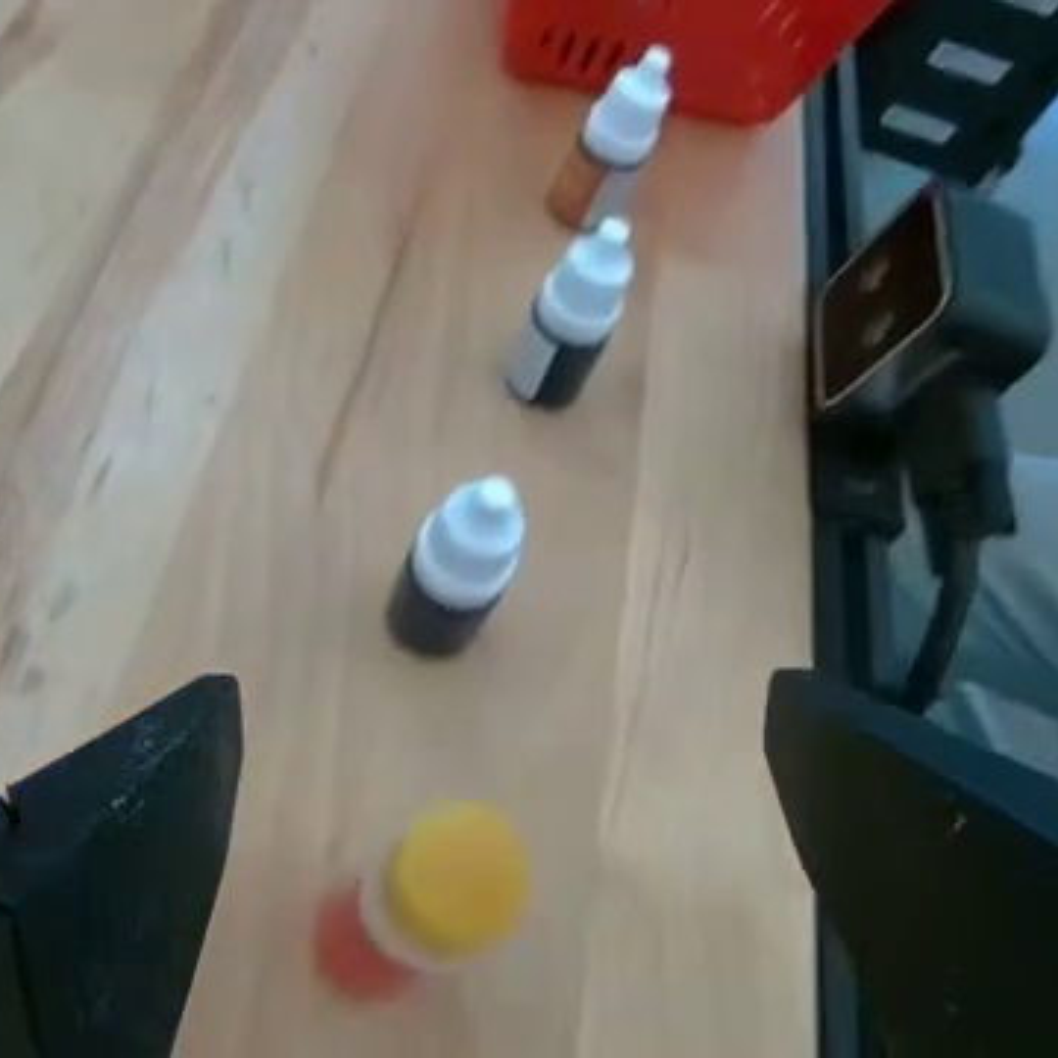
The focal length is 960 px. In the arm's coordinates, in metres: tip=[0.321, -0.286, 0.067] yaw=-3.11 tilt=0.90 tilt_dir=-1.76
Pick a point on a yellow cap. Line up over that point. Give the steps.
Yellow cap: pixel (433, 894)
Going straight down, the gripper lands at: (362, 839)
Offset right in the image ~ 0.002 m
Offset up in the image ~ -0.015 m
Image right, in the arm's axes = (cos(yaw), sin(yaw)) = (cos(-3.11), sin(-3.11)) = (-1.000, -0.032)
Image up, in the arm's axes = (-sin(yaw), cos(yaw)) = (0.032, -1.000)
Move = offset right * image right + offset up * image up = 0.002 * (-1.000, -0.032) + (-0.015) * (0.032, -1.000) = (-0.002, 0.015) m
Goal = tip + move = (0.321, -0.286) + (-0.002, 0.015) = (0.319, -0.271) m
Distance to move = sqrt((-0.002)**2 + 0.015**2) = 0.015 m
Lined up before moving (within 0.02 m)? 0.015 < 0.02, so yes
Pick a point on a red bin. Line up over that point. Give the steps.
Red bin: pixel (697, 45)
Going straight down, the gripper lands at: (362, 839)
Offset right in the image ~ 0.083 m
Offset up in the image ~ 0.217 m
Image right, in the arm's axes = (cos(yaw), sin(yaw)) = (cos(-3.11), sin(-3.11)) = (-1.000, -0.032)
Image up, in the arm's axes = (-sin(yaw), cos(yaw)) = (0.032, -1.000)
Move = offset right * image right + offset up * image up = 0.083 * (-1.000, -0.032) + 0.217 * (0.032, -1.000) = (-0.076, -0.220) m
Goal = tip + move = (0.321, -0.286) + (-0.076, -0.220) = (0.245, -0.506) m
Distance to move = sqrt((-0.076)**2 + (-0.220)**2) = 0.233 m
Lined up before moving (within 0.02 m)? 0.233 >= 0.02, so no
